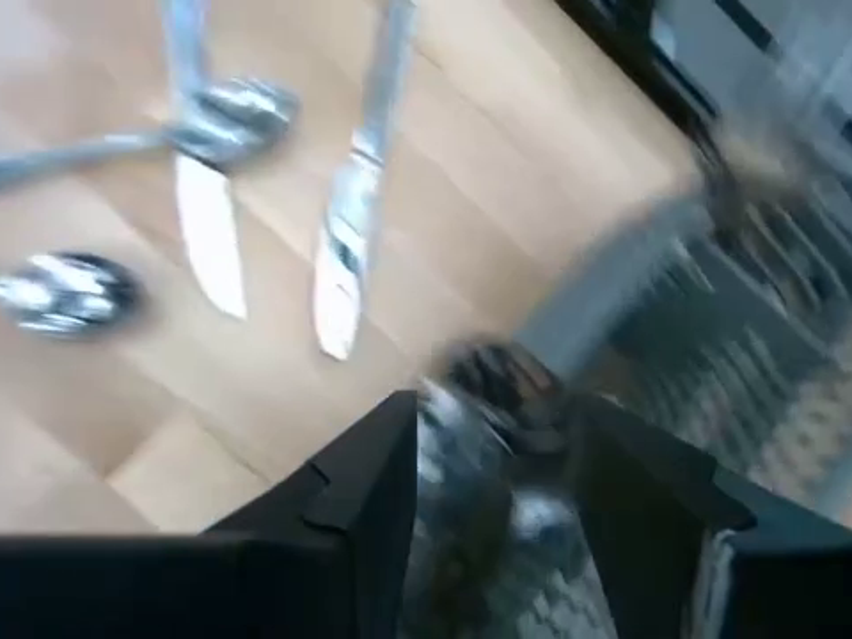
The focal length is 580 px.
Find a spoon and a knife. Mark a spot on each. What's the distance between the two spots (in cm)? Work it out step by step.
Spoon: pixel (68, 293), depth ~ 25.3 cm
Knife: pixel (348, 222), depth ~ 31.2 cm
Gap across the image ~ 12.1 cm
Depth gap = 31.2 - 25.3 = 5.9 cm
Distance = sqrt(gap across the image**2 + depth gap**2) = sqrt(12.1**2 + 5.9**2) = 13.5 cm
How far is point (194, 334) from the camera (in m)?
0.284
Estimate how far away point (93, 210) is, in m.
0.281
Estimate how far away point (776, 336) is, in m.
0.233
